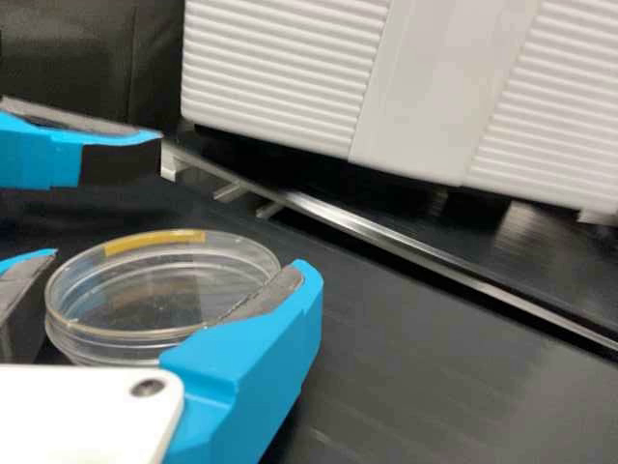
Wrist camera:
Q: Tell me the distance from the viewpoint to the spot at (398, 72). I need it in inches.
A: 9.6 inches
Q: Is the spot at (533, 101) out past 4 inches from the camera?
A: yes
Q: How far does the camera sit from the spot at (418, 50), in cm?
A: 23.5 centimetres
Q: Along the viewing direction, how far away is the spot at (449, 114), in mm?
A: 252 millimetres
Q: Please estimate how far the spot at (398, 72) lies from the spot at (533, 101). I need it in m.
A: 0.080 metres
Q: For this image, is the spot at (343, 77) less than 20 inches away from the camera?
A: yes
